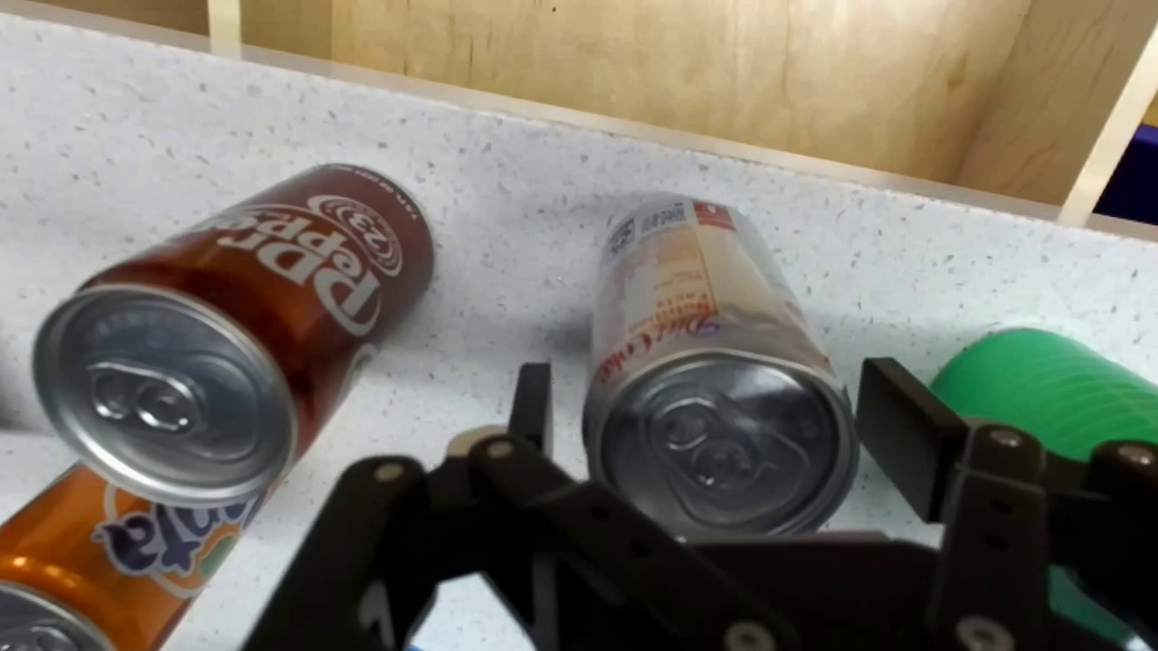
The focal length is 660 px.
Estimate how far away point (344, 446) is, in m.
0.278
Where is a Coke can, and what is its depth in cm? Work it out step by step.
Location: (702, 298)
Endpoints: (590, 358), (841, 381)
Span in the image = √((841 − 590)² + (381 − 358)²) = 252 px
Real span ≈ 5.4 cm
Distance = focal length × real span ÷ span in the image = 660 × 5.4 ÷ 252 = 14.1 cm
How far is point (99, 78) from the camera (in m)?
0.210
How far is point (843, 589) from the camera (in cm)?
8.8
